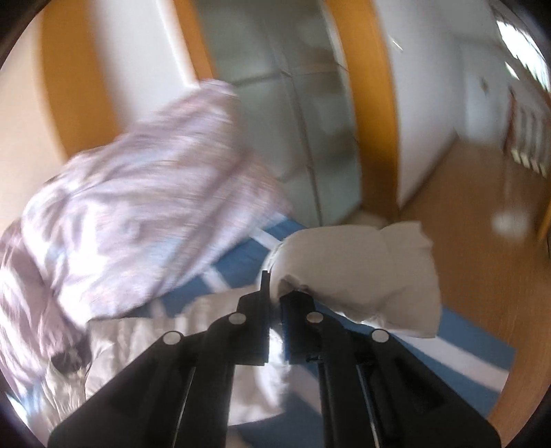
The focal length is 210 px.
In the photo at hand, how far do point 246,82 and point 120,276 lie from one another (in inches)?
32.52

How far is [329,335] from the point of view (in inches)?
2.56

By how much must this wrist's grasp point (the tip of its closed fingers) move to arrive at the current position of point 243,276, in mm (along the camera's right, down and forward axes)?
(-53, 50, 217)

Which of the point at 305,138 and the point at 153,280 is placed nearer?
the point at 153,280

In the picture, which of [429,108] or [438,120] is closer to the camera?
[429,108]

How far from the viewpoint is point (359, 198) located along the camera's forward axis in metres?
1.454

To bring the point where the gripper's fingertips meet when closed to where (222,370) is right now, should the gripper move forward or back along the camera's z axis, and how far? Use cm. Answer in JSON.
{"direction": "back", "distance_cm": 7.9}

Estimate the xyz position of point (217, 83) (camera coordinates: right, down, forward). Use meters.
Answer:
(-0.127, -0.313, 0.381)

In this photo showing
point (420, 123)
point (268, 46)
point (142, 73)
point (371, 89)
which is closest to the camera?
point (142, 73)

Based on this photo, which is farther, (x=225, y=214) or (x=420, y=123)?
(x=420, y=123)

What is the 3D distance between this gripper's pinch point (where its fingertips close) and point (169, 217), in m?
0.266

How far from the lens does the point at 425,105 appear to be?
1045 millimetres

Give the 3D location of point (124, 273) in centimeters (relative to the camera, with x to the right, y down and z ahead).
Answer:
(-25.8, 8.4, 29.0)

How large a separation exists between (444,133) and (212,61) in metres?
2.076

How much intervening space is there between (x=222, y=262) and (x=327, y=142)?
0.971 m

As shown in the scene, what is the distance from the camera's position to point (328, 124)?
1055 millimetres

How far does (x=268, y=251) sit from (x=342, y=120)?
3.515ft

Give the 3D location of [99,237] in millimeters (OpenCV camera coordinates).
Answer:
(-297, 21, 267)

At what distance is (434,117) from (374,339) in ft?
6.280

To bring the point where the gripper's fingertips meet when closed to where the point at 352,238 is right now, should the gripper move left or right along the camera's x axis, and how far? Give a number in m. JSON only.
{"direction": "right", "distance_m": 0.050}

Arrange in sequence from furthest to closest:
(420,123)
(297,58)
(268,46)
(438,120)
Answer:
(438,120), (420,123), (297,58), (268,46)

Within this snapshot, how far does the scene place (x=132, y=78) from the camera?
30.8 centimetres

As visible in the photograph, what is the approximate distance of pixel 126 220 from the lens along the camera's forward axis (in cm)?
28.5

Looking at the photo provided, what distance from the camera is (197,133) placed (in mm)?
345

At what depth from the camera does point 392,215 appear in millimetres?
1282

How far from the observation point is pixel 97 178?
0.867ft

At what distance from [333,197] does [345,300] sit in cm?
124.3
